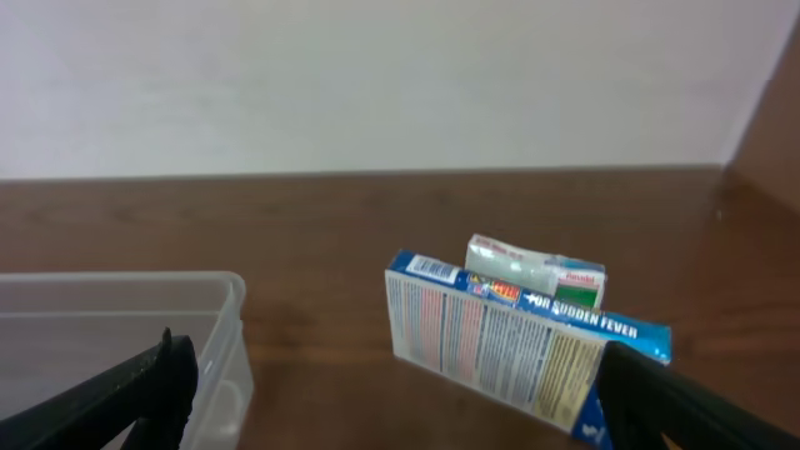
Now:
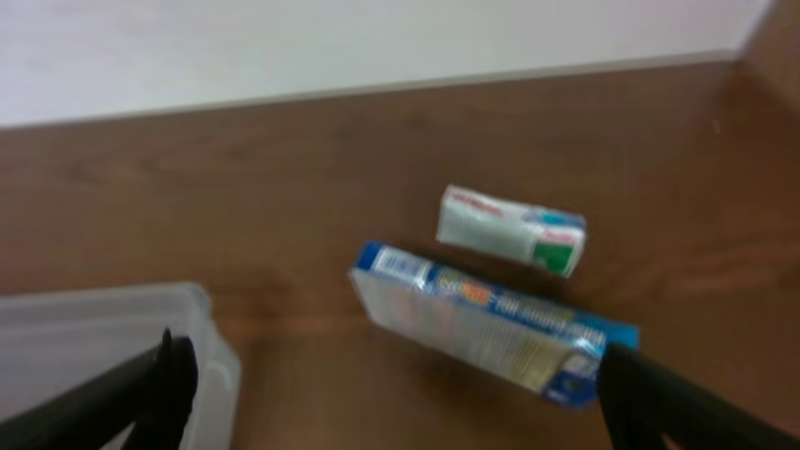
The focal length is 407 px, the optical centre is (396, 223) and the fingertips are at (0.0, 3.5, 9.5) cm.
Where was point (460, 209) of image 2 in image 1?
[485, 252]
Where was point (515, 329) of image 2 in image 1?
[545, 330]
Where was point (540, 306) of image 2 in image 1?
[570, 304]
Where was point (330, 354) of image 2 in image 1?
[348, 382]
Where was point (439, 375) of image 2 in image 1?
[462, 413]
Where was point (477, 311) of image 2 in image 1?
[507, 309]
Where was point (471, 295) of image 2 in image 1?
[502, 291]
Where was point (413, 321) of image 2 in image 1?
[438, 340]
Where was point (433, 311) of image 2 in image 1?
[461, 318]
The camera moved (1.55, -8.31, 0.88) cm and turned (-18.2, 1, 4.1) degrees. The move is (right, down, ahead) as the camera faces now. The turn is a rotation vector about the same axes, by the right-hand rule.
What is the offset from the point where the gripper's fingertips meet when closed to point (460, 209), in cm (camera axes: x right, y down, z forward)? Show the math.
Same point in image 1: (485, 252)
Lens distortion: small
Corrected for the turn = (485, 252) rotated by (18.2, -1, -4.1) degrees = (477, 114)
Disparity in y = 114 - 209 = -95 px
Pixels from centre = 114 - 223 = -109 px
Depth = (focal length * move down - pixels from centre * move ahead) / disparity = (407 * (-8.31) - (-109) * 0.88) / (-95) = (-3382.17 - (-95.92)) / (-95) = -3286.25 / (-95) = 34.6 cm
Right of the camera = (x - centre x) * depth / focal length = (460 - 396) * 34.6 / 407 = 5.4 cm
Down from the camera = (y - centre y) * depth / focal length = (209 - 223) * 34.6 / 407 = -1.2 cm
From the fingertips = (right, down, depth) - fingertips = (5.4, -1.2, 34.6) - (0.0, 3.5, 9.5) = (5.4, -4.7, 25.1) cm
Between the fingers? no
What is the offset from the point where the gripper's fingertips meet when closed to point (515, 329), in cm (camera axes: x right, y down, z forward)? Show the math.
Same point in image 1: (545, 330)
Lens distortion: small
Corrected for the turn = (545, 330) rotated by (18.2, -1, -4.1) degrees = (535, 188)
Disparity in y = 188 - 329 = -141 px
Pixels from centre = 188 - 223 = -35 px
Depth = (focal length * move down - pixels from centre * move ahead) / disparity = (407 * (-8.31) - (-35) * 0.88) / (-141) = (-3382.17 - (-30.8)) / (-141) = -3351.37 / (-141) = 23.8 cm
Right of the camera = (x - centre x) * depth / focal length = (515 - 396) * 23.8 / 407 = 7.0 cm
Down from the camera = (y - centre y) * depth / focal length = (329 - 223) * 23.8 / 407 = 6.2 cm
From the fingertips = (right, down, depth) - fingertips = (7.0, 6.2, 23.8) - (0.0, 3.5, 9.5) = (7.0, 2.7, 14.3) cm
Between the fingers? no
